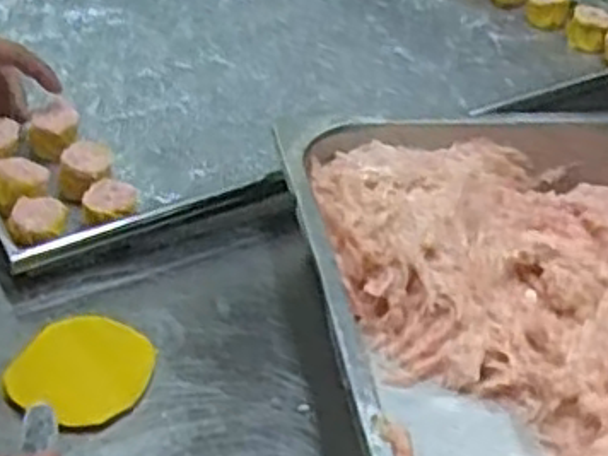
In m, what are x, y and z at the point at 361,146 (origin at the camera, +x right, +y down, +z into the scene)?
(0.039, -0.056, 0.659)

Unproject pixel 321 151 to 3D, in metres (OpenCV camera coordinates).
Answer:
(0.012, -0.052, 0.650)

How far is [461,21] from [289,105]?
0.229 meters

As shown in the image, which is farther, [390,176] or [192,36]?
[192,36]

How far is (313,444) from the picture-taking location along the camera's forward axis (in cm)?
52.8

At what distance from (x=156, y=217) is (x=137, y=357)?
10.8 centimetres

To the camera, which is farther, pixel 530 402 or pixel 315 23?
pixel 315 23

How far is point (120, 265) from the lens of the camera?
0.627 metres

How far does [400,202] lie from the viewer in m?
0.612

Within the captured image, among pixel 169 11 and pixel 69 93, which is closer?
pixel 69 93

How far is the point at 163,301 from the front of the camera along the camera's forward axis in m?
0.605

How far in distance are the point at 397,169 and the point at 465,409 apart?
0.166 meters

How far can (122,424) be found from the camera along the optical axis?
52.4cm

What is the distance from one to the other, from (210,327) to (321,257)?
0.093 meters

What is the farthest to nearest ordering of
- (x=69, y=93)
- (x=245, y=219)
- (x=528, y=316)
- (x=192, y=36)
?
(x=192, y=36) → (x=69, y=93) → (x=245, y=219) → (x=528, y=316)

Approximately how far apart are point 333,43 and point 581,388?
0.442 m

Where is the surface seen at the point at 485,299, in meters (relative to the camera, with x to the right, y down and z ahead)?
(0.112, 0.044, 0.600)

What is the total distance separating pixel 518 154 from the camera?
0.697 meters

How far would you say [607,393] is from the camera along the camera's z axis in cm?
53.4

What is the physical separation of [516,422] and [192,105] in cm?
37.0

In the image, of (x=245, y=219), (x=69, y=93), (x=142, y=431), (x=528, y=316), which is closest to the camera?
(x=142, y=431)

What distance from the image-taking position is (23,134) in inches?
27.10

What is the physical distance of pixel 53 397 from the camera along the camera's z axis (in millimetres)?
521
